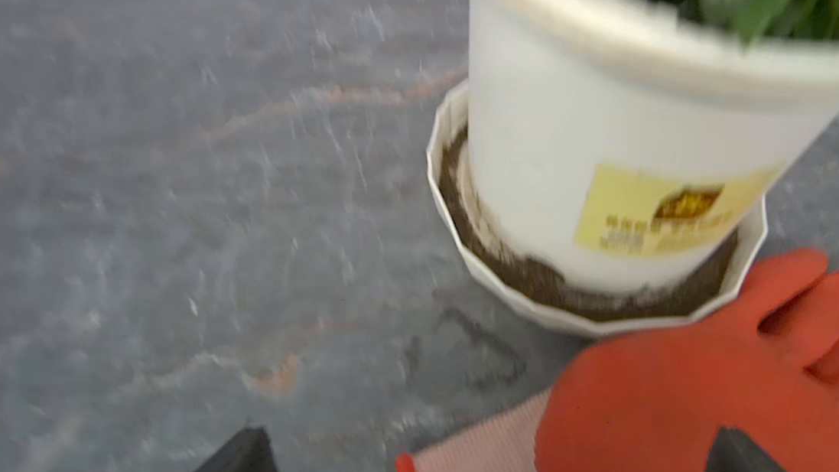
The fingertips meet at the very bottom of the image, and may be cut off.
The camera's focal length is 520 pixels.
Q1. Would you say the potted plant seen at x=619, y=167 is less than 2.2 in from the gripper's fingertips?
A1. no

